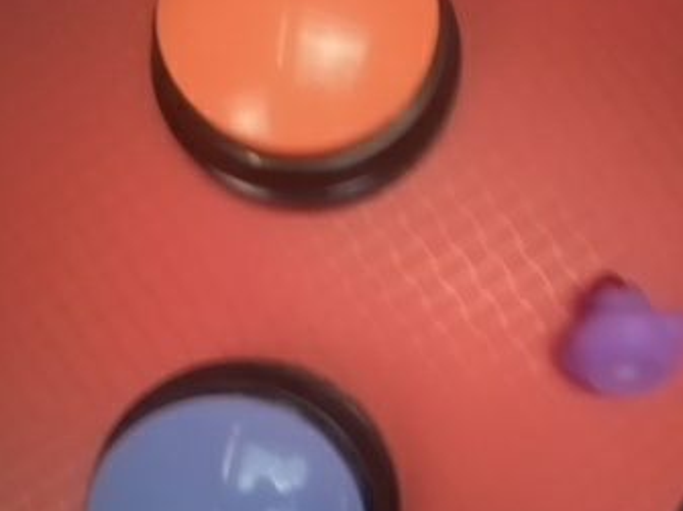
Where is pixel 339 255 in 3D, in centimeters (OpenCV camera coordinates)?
(-0.1, 0.0, 20.0)

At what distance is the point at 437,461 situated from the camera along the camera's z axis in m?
0.189

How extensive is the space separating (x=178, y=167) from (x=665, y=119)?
14.7cm

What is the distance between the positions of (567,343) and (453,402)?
0.122 ft

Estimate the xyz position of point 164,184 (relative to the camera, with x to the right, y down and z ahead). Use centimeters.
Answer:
(-5.2, -2.1, 20.6)

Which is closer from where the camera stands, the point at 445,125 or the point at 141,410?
the point at 141,410

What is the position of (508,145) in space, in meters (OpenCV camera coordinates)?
(0.049, -0.033, 0.202)

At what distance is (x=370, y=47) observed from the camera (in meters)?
0.173

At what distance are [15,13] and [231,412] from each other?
14.1cm

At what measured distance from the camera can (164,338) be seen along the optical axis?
19.9 centimetres

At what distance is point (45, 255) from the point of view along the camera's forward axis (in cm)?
20.5

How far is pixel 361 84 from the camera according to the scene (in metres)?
0.172

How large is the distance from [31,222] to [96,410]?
2.28 inches

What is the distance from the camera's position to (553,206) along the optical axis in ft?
0.651

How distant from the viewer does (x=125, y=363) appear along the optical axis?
0.199 meters

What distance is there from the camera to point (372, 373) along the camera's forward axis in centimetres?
19.4

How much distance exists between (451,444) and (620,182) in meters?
0.094

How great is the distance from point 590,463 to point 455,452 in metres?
0.041

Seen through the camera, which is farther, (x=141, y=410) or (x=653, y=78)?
(x=653, y=78)

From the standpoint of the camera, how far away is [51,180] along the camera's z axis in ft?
0.681
